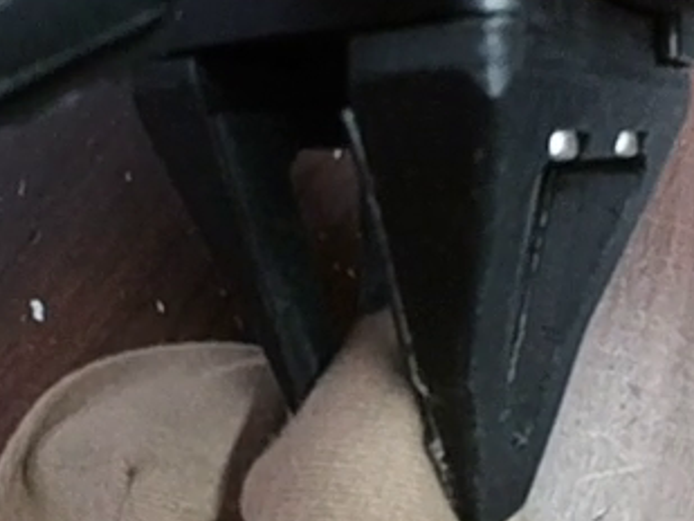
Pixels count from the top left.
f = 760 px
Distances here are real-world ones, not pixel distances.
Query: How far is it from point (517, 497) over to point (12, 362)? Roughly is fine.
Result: 11 cm or so.
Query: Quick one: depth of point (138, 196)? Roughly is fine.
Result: Close to 17 cm.
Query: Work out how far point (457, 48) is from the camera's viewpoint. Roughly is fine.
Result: About 7 cm.
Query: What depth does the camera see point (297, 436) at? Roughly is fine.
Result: 11 cm from the camera.
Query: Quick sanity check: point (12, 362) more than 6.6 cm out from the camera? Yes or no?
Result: Yes
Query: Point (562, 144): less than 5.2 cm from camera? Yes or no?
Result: No
